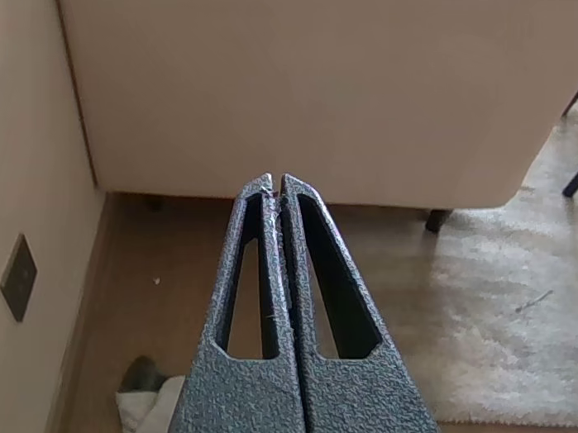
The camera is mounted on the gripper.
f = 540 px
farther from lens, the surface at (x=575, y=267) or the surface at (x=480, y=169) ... the surface at (x=575, y=267)
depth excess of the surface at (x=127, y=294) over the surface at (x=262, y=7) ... 0.29 m
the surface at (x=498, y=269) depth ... 1.25 m
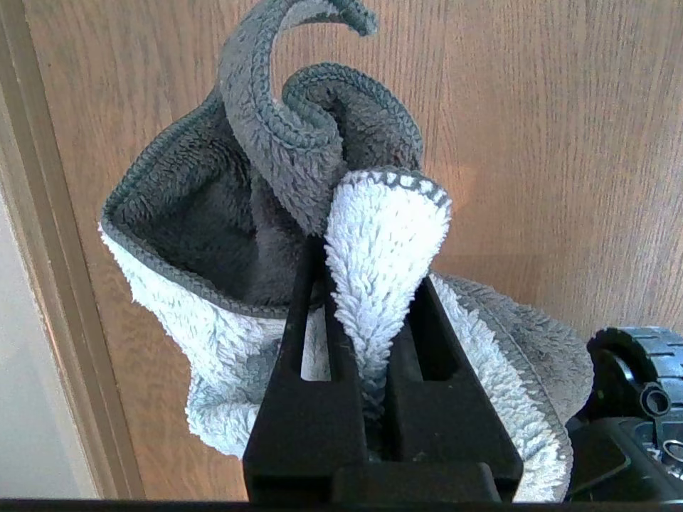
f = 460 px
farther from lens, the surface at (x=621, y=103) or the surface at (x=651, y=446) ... the surface at (x=621, y=103)
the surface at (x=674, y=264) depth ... 0.53 m
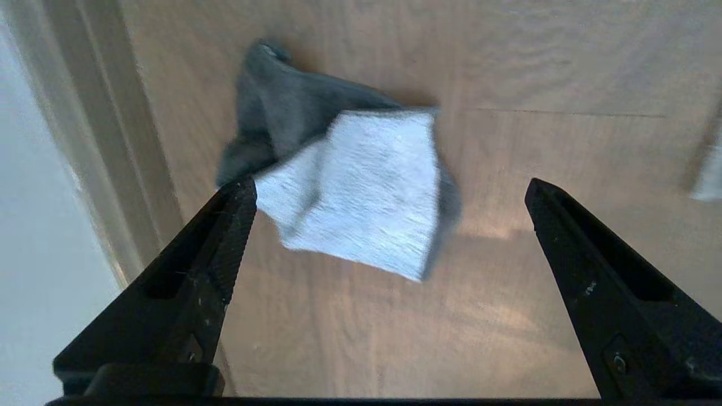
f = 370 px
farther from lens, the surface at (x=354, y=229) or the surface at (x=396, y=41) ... the surface at (x=354, y=229)
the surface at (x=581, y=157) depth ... 0.25 m
